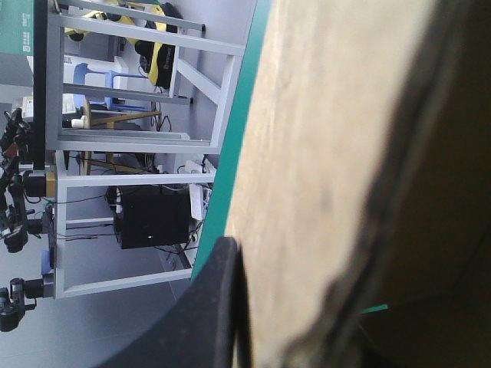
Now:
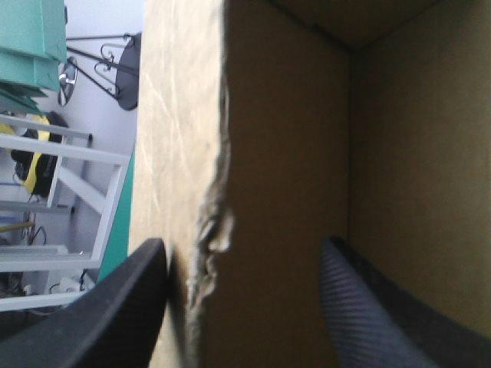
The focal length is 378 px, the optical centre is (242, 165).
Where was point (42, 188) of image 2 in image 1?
[164, 81]
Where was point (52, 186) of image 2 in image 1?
[172, 78]
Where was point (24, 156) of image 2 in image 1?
[146, 46]
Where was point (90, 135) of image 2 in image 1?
[203, 26]
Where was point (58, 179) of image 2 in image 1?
[177, 71]
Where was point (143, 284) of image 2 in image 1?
on the gripper
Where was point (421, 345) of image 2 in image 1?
on the gripper
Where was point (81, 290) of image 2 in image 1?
[203, 172]
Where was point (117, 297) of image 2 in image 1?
on the gripper
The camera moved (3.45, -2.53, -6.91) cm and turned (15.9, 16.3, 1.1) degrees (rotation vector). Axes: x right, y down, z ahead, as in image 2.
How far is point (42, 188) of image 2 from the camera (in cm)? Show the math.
In image 1: (164, 81)
Lens distortion: small
Corrected for the turn = (164, 81) rotated by (-15.9, -16.3, -1.1) degrees = (43, 188)
Parallax in x = 43 - 42 = 1 px, too small to triangulate
Depth ≈ 377.5 cm
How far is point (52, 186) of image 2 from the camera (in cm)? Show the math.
In image 1: (172, 78)
Lens distortion: small
Corrected for the turn = (172, 78) rotated by (-15.9, -16.3, -1.1) degrees = (53, 184)
Parallax in y = 184 - 186 = -2 px, too small to triangulate
Depth ≈ 359.3 cm
